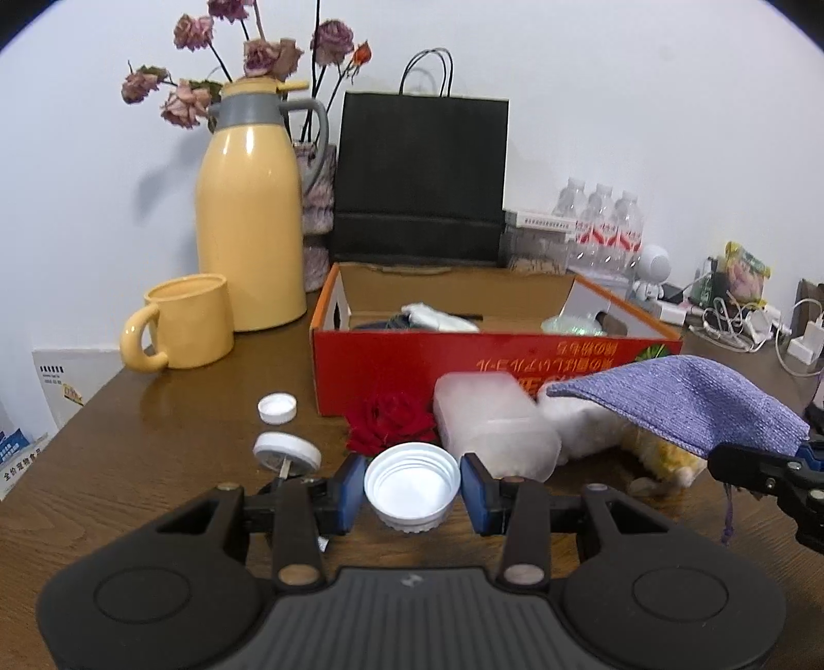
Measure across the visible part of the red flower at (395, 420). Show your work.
Real span ~ 5.4 cm
Edge pixels: (348, 432), (430, 412)
Span in the image = sqrt((430 - 348)**2 + (432 - 412)**2) = 84 px
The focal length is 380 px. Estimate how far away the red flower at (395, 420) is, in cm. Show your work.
Depth = focal length * real span / span in the image = 380 * 5.4 / 84 = 24.4 cm
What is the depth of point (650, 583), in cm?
5.0
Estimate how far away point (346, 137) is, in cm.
48.6
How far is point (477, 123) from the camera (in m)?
0.475
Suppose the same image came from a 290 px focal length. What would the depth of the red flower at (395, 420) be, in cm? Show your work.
Depth = focal length * real span / span in the image = 290 * 5.4 / 84 = 18.6 cm
